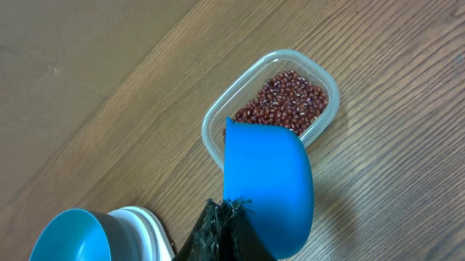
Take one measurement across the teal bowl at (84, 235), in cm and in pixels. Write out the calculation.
Actual span ≈ 13.1 cm
Edge pixels: (41, 234), (131, 234)
Span in pixels = 131 - 41 = 90 px
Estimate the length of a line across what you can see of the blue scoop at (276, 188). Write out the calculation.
Actual span ≈ 4.3 cm
Edge pixels: (224, 188), (312, 188)
Span in pixels = 312 - 224 = 88 px
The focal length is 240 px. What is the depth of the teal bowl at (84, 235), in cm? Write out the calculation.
Distance from the camera = focal length * actual span / span in pixels = 240 * 13.1 / 90 = 34.9 cm
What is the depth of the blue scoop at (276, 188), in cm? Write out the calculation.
Distance from the camera = focal length * actual span / span in pixels = 240 * 4.3 / 88 = 11.7 cm
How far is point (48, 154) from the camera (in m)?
0.55
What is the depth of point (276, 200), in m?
0.11
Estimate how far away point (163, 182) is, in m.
0.39
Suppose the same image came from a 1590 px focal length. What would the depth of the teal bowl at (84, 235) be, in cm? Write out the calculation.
Distance from the camera = focal length * actual span / span in pixels = 1590 * 13.1 / 90 = 231.4 cm
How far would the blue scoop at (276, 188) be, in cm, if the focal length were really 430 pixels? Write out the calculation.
Distance from the camera = focal length * actual span / span in pixels = 430 * 4.3 / 88 = 21.0 cm
